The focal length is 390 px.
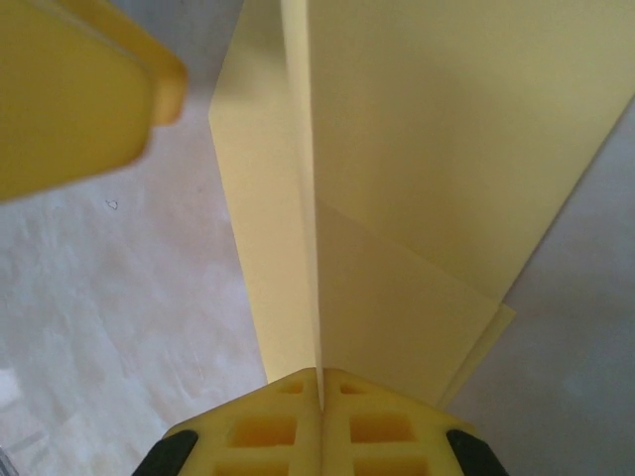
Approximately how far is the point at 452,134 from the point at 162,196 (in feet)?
0.32

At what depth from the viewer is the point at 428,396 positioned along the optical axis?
0.09 metres

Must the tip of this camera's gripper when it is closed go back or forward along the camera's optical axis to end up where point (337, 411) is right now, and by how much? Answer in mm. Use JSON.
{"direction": "back", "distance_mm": 23}

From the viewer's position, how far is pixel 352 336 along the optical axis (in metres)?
0.10

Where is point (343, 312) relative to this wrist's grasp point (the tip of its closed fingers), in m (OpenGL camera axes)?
(0.006, 0.017, -0.009)

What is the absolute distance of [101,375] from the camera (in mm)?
163

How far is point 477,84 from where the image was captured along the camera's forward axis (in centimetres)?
8.1

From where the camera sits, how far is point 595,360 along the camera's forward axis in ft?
0.25

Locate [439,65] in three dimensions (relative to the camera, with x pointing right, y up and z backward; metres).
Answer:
(0.026, 0.038, -0.084)

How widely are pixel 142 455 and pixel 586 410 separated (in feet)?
0.50

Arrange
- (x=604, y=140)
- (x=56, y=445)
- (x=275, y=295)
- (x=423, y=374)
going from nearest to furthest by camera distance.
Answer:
(x=604, y=140)
(x=423, y=374)
(x=275, y=295)
(x=56, y=445)

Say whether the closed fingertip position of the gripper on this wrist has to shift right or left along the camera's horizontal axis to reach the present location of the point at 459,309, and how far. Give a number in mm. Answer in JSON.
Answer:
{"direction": "right", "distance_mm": 31}

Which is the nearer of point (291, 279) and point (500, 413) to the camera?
point (500, 413)

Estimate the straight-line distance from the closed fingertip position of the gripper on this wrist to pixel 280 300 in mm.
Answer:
29

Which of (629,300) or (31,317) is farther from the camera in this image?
(31,317)

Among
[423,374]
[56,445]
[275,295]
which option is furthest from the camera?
[56,445]

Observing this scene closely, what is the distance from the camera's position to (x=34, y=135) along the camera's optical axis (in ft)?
0.16

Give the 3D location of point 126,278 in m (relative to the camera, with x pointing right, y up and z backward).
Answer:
(-0.074, -0.014, -0.149)

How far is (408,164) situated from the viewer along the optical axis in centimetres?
9.1

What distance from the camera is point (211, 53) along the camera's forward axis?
0.12 meters

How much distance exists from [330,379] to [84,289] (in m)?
0.13

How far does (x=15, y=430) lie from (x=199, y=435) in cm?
21.8

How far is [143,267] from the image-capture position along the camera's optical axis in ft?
0.47

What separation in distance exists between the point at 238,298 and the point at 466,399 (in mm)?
70

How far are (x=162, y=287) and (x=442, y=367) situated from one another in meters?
0.10

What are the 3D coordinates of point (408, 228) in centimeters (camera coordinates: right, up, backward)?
(2.1, 0.3, -9.2)
